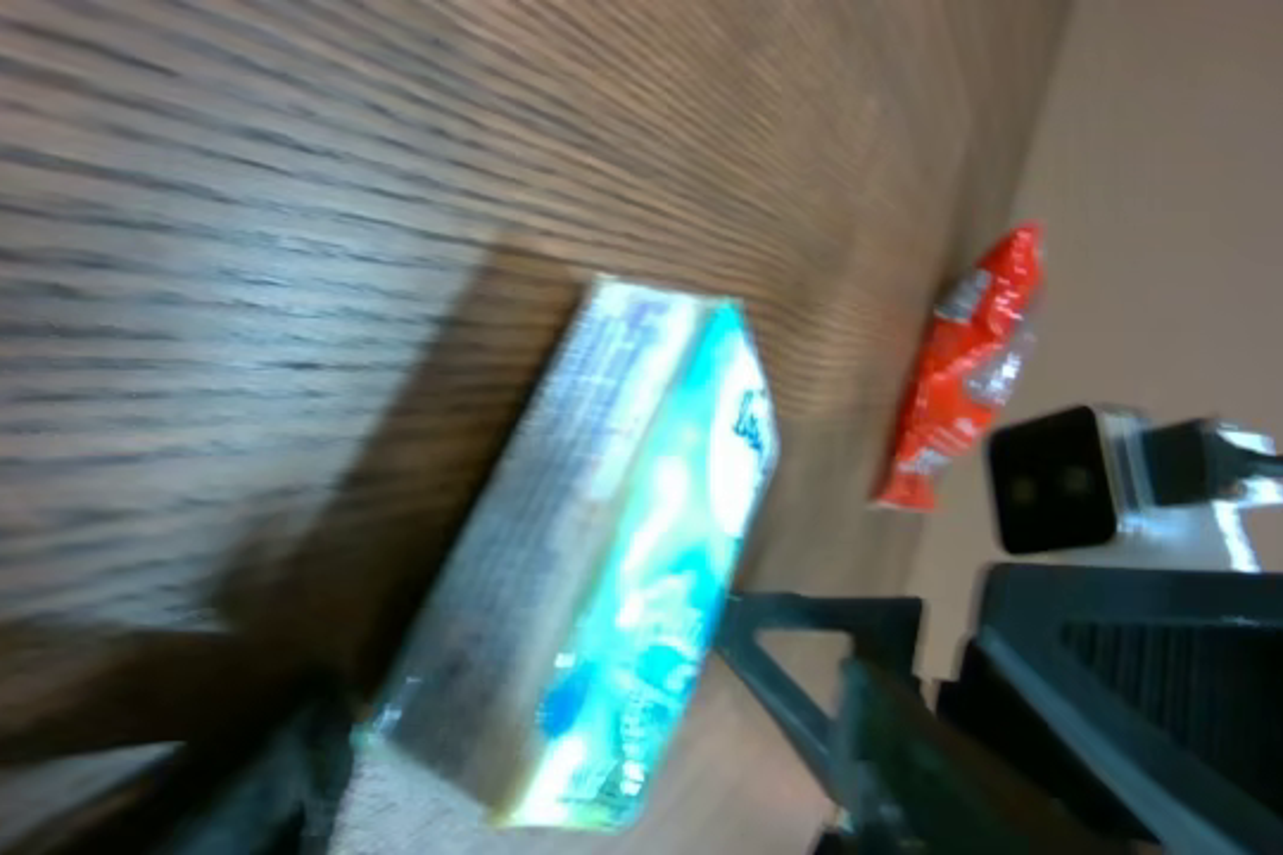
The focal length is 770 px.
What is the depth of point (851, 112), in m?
0.21
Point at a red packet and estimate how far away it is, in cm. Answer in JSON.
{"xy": [980, 336], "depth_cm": 38.7}
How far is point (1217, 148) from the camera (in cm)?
53.5
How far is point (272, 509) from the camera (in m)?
0.08
